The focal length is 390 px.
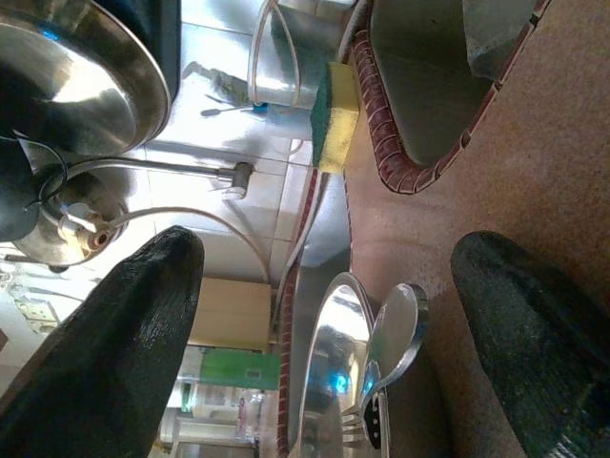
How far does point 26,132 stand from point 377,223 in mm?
503

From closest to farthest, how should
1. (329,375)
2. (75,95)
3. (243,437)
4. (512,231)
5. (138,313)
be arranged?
(138,313)
(512,231)
(329,375)
(75,95)
(243,437)

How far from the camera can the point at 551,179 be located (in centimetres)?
8.9

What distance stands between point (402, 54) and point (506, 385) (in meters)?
0.337

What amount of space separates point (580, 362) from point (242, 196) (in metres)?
0.563

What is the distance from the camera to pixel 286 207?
69.7 cm

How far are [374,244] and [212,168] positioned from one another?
0.452 metres

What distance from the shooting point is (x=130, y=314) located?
0.206 ft

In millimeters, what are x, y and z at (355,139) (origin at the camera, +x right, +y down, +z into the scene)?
(42, -72, 316)

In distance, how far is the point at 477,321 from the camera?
8.6cm

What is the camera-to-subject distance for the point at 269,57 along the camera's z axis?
411 mm

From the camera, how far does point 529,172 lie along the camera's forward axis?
0.316 feet

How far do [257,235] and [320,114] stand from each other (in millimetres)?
428

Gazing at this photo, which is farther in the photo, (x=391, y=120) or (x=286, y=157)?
(x=286, y=157)

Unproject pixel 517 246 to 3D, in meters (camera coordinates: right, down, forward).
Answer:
(0.047, 0.004, 0.084)

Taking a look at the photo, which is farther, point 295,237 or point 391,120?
point 295,237

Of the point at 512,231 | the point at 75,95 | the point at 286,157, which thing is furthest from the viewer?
the point at 286,157

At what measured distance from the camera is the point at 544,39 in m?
0.097

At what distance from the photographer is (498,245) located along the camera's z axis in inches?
3.32

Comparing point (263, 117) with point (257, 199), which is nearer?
point (263, 117)

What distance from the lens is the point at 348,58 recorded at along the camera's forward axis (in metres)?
0.393

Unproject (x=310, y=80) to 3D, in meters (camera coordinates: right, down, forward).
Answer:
(0.006, -0.156, 0.409)

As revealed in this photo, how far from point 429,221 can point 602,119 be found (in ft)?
0.255
